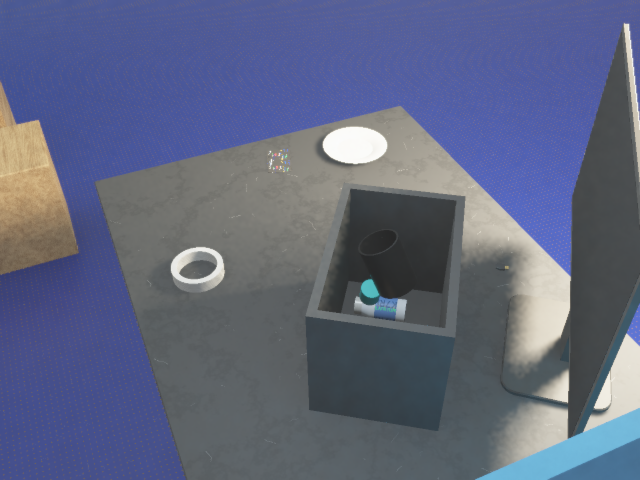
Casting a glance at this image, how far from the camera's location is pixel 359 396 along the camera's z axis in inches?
40.40

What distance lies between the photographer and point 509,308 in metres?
1.22

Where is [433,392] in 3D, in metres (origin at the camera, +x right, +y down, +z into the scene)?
(0.162, 0.218, 0.984)

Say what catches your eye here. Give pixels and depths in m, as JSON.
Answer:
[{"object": "card", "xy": [279, 161], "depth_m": 1.567}, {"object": "cylinder", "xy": [369, 293], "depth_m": 1.153}]

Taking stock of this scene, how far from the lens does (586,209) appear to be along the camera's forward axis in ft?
3.52

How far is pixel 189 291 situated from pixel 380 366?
1.472ft

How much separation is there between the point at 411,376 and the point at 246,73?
2615 mm

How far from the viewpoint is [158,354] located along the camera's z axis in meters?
1.16

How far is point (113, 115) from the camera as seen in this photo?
307.1cm

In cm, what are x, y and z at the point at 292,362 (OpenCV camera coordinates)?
(-4.6, 20.4, 114.6)

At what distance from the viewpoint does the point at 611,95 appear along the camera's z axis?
102.9 cm

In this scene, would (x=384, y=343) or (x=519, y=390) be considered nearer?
(x=384, y=343)

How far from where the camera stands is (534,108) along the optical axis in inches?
120.76

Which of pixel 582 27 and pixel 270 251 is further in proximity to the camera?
pixel 582 27

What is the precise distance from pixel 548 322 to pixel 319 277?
1.492ft

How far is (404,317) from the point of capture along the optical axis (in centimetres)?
118.3

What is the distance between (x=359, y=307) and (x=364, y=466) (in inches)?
11.16

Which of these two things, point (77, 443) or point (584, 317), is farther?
point (77, 443)
